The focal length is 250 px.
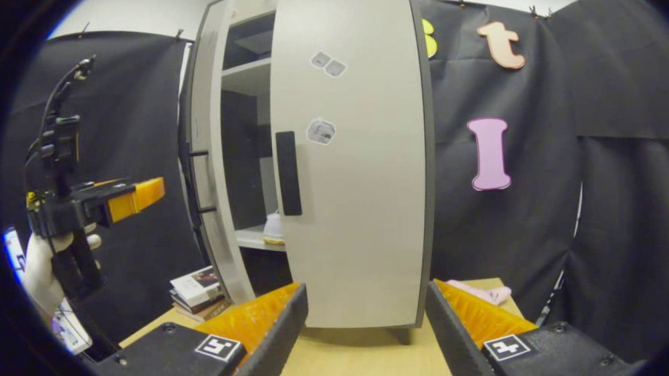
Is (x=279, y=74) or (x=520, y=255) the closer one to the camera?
(x=279, y=74)

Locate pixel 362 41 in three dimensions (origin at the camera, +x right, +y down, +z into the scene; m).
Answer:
(0.039, -0.279, 0.338)

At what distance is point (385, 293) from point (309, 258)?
0.173 m

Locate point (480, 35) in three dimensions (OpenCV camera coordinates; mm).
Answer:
(594, -754, 708)

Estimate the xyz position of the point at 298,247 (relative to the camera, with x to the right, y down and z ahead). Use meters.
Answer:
(-0.068, 0.123, 0.434)

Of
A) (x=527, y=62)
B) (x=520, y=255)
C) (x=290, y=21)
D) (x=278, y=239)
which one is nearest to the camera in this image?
(x=290, y=21)

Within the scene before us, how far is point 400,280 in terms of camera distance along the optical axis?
42.9 cm

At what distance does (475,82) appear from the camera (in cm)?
77.4

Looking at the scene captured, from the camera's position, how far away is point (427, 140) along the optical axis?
0.371 m

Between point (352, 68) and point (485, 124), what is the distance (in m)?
0.712

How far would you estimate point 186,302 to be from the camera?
59.2 centimetres

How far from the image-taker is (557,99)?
24.99 inches

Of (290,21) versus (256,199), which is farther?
(256,199)

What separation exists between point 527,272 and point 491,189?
1.702ft

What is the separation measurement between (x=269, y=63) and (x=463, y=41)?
83.4 centimetres

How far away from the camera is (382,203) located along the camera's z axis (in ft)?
1.308

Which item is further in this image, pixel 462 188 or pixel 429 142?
pixel 462 188

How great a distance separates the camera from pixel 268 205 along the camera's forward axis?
0.807 m

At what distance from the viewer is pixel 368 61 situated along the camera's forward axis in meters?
0.347

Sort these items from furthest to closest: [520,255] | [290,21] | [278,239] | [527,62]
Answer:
[520,255]
[527,62]
[278,239]
[290,21]

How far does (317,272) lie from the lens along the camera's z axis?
44.4cm

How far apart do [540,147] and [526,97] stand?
0.243 m

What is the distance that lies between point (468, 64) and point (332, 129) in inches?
31.97
